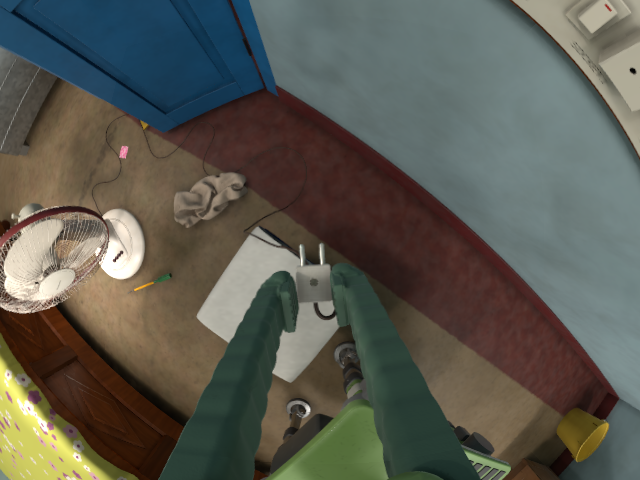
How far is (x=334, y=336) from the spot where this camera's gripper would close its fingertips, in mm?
805

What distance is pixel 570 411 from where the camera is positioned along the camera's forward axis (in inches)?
39.73

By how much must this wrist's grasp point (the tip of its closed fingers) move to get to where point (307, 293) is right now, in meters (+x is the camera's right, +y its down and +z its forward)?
(-0.005, 0.001, 0.002)

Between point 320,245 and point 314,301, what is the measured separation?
47mm

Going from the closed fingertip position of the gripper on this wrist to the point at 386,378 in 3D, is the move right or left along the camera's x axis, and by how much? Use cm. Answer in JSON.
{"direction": "right", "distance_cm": 2.8}

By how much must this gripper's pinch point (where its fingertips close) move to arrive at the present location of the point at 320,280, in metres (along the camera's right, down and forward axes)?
(0.005, -0.010, 0.002)

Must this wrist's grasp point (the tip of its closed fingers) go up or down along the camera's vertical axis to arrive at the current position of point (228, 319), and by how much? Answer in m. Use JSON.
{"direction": "down", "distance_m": 0.145}

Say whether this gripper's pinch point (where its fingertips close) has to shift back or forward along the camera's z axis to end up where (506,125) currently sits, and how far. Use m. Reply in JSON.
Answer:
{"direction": "forward", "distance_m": 0.098}

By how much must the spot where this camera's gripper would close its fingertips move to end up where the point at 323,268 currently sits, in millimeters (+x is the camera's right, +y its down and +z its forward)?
(8, -20, 3)

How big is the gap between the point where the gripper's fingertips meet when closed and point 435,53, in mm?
339

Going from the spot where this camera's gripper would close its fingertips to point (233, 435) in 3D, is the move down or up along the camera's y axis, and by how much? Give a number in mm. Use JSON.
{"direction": "down", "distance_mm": 17}

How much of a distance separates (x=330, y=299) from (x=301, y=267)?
0.04 metres

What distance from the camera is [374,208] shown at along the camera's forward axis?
3.108ft

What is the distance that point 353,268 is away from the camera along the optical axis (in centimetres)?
22.2

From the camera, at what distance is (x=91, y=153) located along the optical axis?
3.052ft

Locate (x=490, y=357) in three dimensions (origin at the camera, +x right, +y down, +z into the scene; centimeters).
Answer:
(71.7, 49.4, 98.4)

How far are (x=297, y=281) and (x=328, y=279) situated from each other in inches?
1.00

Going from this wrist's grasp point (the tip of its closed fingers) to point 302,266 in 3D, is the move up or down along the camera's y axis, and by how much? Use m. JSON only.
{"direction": "up", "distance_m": 0.022}

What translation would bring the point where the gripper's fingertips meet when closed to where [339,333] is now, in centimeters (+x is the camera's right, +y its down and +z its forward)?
(7.4, 28.8, 74.4)

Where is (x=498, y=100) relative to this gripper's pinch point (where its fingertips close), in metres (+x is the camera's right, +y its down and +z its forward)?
(0.243, -0.229, 0.068)
